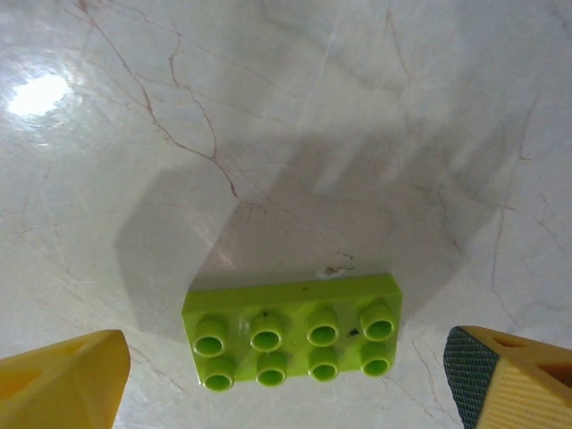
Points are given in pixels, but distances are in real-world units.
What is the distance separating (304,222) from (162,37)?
5.6 centimetres

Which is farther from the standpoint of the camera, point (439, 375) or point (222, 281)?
point (439, 375)

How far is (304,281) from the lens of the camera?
10.7 cm

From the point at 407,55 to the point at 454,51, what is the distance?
1.1 centimetres

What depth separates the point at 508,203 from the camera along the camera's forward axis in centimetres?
9.9

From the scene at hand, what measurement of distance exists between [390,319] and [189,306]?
0.058m

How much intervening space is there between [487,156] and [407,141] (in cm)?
2.3

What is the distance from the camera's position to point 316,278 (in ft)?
0.350

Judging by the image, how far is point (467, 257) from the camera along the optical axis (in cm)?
10.7

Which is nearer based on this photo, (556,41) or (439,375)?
(556,41)

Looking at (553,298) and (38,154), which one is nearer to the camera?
(38,154)

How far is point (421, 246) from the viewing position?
0.341ft

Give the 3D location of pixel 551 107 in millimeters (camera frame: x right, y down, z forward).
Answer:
(67, -27, 86)

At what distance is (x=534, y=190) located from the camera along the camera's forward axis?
3.83 inches

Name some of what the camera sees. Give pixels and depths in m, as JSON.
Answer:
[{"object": "lime green studded plastic brick", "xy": [290, 332], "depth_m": 0.103}]

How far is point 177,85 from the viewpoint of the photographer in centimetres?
7.9

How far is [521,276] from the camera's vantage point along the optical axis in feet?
0.367

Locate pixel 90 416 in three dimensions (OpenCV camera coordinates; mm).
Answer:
(-42, 44, 76)
